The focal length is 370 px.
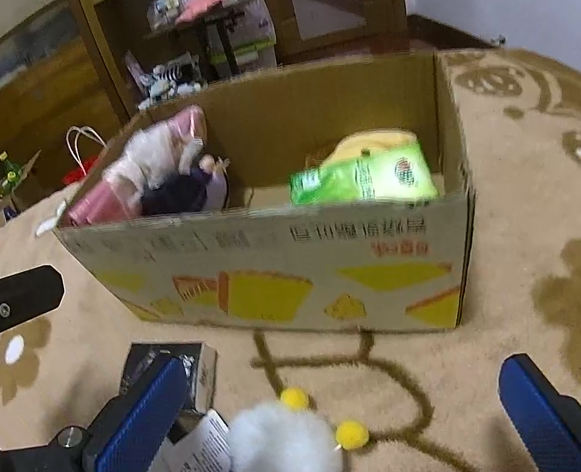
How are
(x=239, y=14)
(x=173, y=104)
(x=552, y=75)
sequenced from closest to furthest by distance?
(x=173, y=104), (x=552, y=75), (x=239, y=14)

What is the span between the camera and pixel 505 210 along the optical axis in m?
0.246

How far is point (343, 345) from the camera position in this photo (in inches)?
8.70

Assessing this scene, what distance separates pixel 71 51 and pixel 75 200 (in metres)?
1.340

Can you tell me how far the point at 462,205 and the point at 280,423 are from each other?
0.131 m

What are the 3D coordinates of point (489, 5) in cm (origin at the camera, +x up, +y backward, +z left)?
(104.6, -125.0, -83.6)

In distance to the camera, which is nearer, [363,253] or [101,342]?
[363,253]

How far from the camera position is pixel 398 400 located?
0.188 metres

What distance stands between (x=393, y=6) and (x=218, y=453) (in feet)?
7.534

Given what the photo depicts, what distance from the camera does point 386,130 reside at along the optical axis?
0.872 ft

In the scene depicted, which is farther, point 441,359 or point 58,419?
point 58,419

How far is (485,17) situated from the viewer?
4.348 ft

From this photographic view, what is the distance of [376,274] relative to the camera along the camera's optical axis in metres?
0.172

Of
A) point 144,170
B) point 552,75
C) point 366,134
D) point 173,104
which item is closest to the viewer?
point 144,170

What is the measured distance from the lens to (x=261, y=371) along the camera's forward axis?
0.735 feet

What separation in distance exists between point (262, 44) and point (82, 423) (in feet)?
5.125

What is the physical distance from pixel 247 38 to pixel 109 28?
0.581 metres

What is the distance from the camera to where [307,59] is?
1.859 meters

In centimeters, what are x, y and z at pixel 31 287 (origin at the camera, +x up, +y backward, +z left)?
(-1.9, -12.4, 10.7)

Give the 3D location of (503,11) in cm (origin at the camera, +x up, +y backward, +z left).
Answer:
(98.8, -119.1, -86.6)

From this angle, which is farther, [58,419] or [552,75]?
[552,75]

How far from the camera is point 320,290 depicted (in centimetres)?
19.3

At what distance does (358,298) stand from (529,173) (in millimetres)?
198
